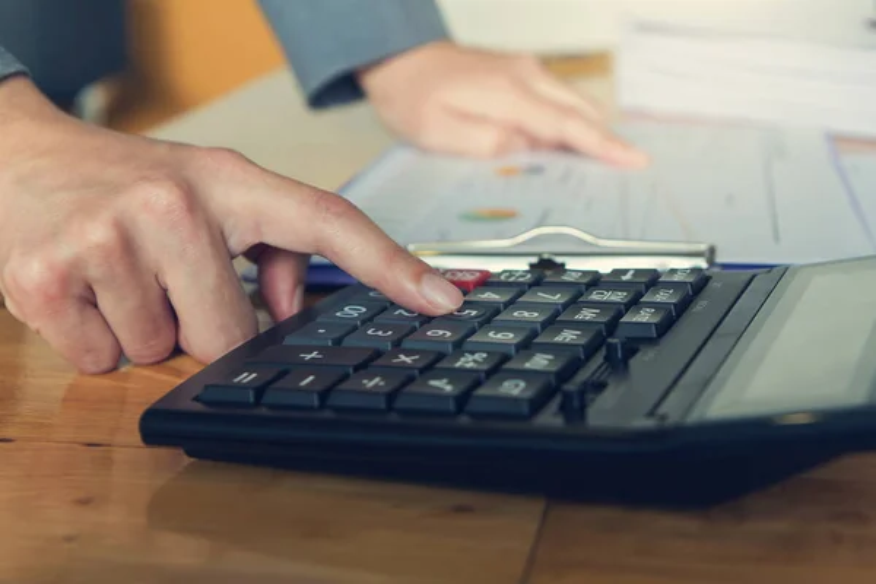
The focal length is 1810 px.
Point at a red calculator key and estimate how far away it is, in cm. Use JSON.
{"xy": [466, 278], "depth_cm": 51.8}
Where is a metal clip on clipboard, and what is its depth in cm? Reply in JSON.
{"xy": [568, 260], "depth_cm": 55.3}
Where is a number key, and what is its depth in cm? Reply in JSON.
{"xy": [440, 336], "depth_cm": 46.3}
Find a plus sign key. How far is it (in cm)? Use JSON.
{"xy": [316, 356], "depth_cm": 45.7}
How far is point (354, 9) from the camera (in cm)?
80.1
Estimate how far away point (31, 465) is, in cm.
45.4
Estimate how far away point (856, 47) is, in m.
0.79
